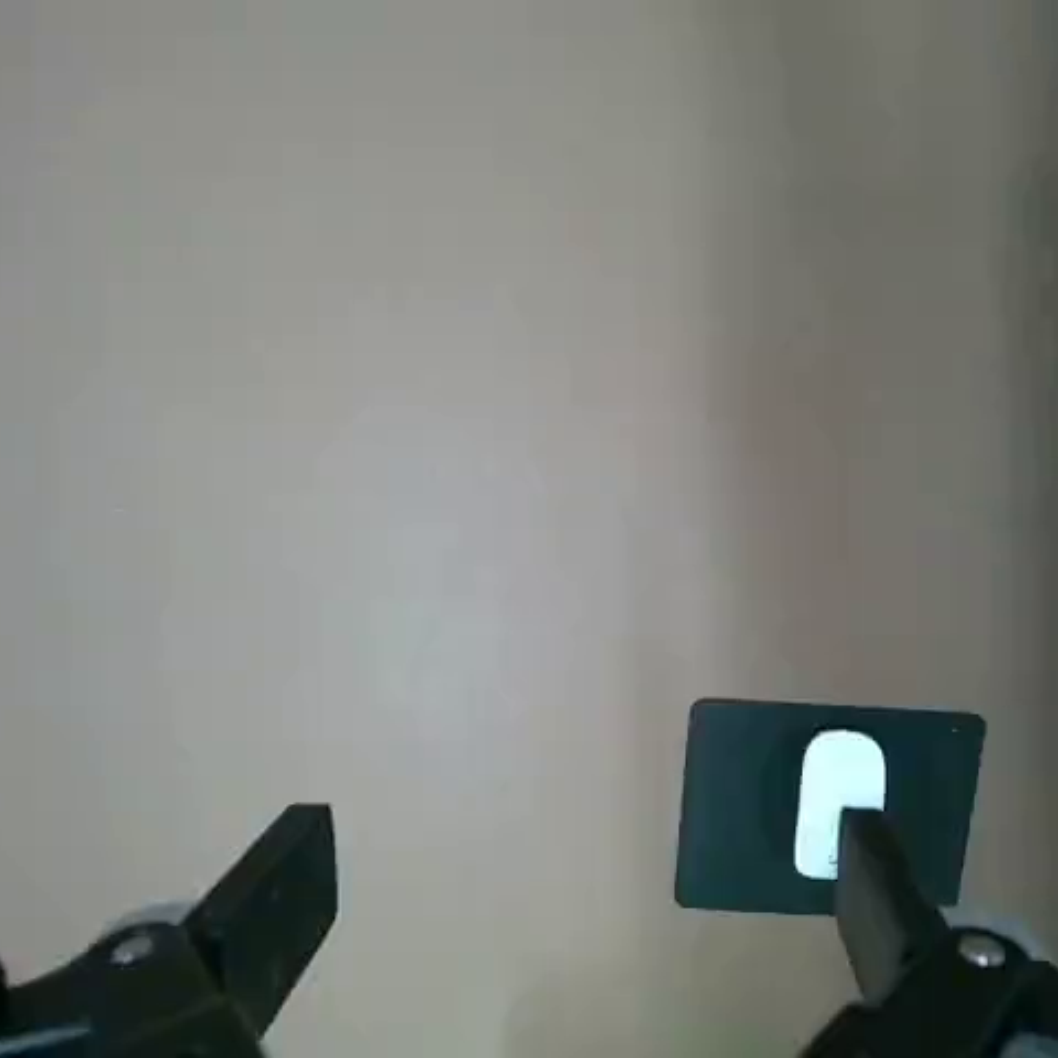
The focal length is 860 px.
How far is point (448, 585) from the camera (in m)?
0.571
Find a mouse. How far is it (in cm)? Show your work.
Position in the image: (843, 765)
Edge pixels: (798, 801), (874, 808)
Apparent span = sqrt((874 - 798)^2 + (808 - 801)^2) = 76 px
True span: about 5.4 cm
Distance from the camera = focal length * true span / apparent span = 860 * 5.4 / 76 = 61.1 cm
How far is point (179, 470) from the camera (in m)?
0.553
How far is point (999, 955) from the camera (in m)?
0.093
